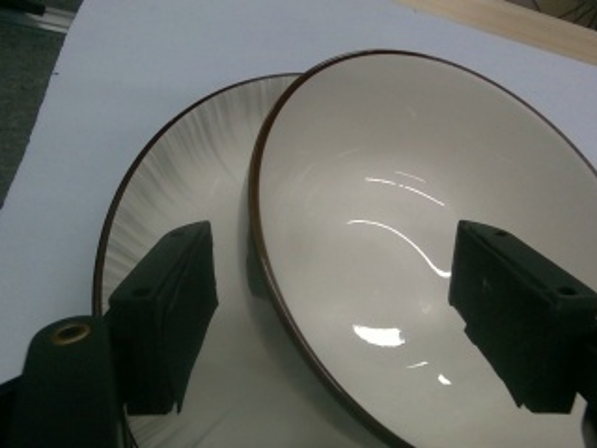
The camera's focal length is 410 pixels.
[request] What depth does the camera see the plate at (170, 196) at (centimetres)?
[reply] It's about 13.9 centimetres away.
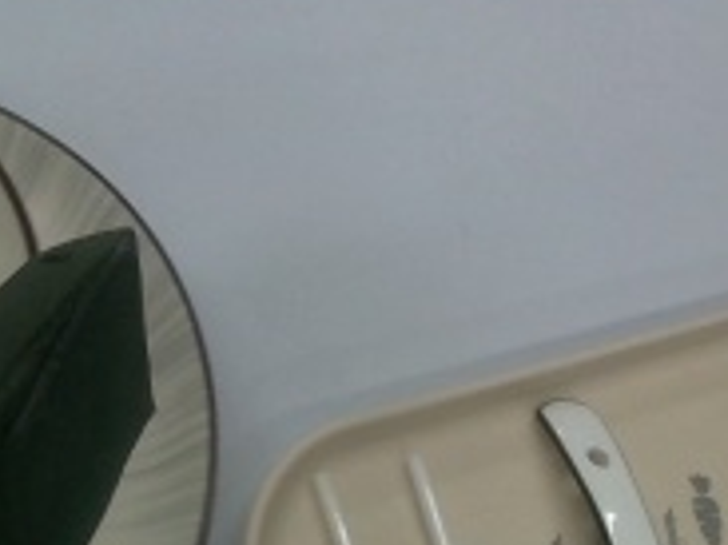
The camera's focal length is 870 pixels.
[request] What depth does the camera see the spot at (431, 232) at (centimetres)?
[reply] It's about 26.0 centimetres away.
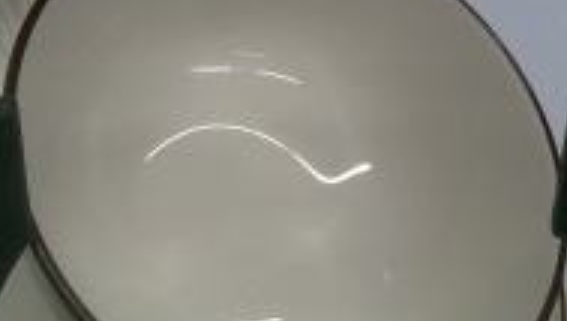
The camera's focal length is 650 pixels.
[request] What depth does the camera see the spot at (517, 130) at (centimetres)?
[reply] It's about 15.3 centimetres away.
